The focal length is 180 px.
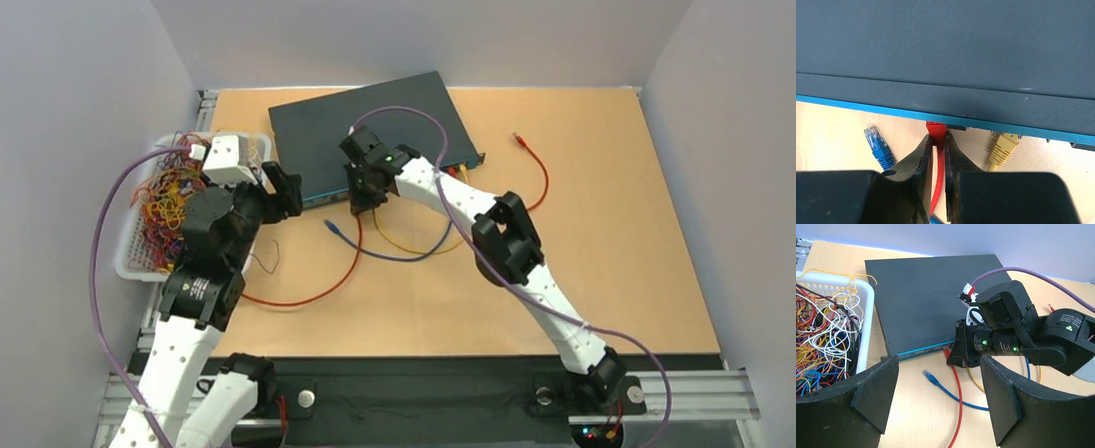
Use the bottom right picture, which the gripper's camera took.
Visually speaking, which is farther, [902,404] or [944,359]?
[944,359]

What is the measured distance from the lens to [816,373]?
287 millimetres

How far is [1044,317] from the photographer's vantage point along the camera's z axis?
0.905 feet

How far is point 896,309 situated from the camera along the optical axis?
0.431 metres

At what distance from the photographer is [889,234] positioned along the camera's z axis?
535 millimetres

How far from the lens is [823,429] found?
0.201 feet

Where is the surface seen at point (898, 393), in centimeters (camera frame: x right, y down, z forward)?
(-10.2, 11.7, 38.8)

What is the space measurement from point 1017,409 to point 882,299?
41.9 centimetres

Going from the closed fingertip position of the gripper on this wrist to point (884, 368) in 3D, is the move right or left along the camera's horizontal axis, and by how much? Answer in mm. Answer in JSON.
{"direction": "left", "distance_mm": 35}

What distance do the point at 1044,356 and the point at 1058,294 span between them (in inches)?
23.11

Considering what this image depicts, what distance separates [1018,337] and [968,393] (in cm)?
21.0

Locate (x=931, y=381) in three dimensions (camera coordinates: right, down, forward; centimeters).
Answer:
(-3.4, 9.8, 41.3)

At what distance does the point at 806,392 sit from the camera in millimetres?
277

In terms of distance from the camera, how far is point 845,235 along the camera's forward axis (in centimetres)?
52.5

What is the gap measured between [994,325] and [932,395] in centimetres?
21.7

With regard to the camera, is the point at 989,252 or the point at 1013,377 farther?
the point at 989,252

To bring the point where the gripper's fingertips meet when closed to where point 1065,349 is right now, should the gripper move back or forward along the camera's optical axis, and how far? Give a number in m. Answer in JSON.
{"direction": "forward", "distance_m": 0.079}

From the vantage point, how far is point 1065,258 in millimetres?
680

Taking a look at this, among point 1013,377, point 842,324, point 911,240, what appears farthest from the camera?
point 911,240

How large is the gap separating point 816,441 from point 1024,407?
7.5cm

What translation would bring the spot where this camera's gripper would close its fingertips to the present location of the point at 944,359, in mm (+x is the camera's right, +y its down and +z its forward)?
(-2, 36, 302)

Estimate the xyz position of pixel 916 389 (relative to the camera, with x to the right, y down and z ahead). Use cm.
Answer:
(-6.7, 11.2, 40.1)

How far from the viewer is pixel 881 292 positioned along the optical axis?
0.442m

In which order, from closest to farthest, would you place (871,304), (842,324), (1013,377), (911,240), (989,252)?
(1013,377) → (842,324) → (871,304) → (911,240) → (989,252)

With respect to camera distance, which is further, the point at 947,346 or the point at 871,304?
the point at 947,346

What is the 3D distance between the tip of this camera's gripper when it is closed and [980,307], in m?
0.155

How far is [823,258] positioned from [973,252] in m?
0.457
